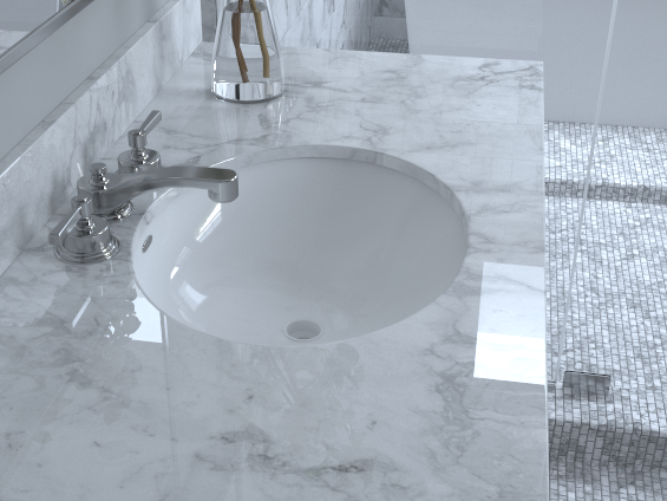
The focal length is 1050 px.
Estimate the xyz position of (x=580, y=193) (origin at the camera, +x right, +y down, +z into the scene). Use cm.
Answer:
(105, -24, 454)

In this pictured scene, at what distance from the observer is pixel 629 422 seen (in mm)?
2214

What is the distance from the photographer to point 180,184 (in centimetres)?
129

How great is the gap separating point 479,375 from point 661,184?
3.62 m

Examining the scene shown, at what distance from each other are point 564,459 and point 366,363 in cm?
134

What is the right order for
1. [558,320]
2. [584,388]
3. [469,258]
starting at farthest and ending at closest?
[558,320]
[584,388]
[469,258]

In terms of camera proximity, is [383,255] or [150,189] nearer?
[150,189]

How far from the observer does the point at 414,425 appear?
0.97 meters

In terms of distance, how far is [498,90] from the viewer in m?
1.74

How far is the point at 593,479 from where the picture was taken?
2.21 meters

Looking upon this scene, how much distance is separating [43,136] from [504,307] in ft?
1.95

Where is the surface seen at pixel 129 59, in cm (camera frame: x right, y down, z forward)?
(-31, -28, 157)

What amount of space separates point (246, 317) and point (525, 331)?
0.43 meters

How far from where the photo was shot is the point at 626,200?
4.47m

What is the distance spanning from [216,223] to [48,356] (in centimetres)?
48

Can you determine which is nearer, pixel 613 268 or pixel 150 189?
pixel 150 189

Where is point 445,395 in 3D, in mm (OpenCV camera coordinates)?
(108, 140, 1012)

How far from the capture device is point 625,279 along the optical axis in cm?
410

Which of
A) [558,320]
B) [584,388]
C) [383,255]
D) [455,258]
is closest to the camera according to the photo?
[455,258]

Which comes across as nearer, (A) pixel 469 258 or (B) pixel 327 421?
(B) pixel 327 421

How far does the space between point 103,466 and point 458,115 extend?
93 centimetres

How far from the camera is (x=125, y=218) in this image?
4.35 feet

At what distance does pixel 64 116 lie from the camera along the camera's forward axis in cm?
134
